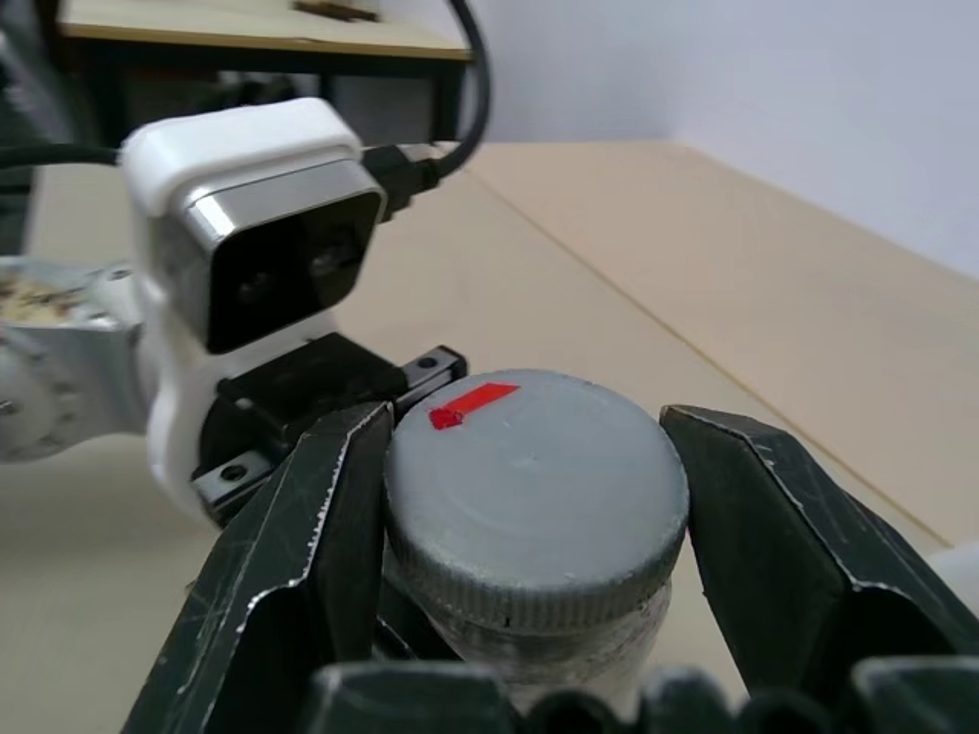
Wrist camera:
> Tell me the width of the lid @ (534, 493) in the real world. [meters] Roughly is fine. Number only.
0.04
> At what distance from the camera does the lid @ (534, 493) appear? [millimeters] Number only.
85
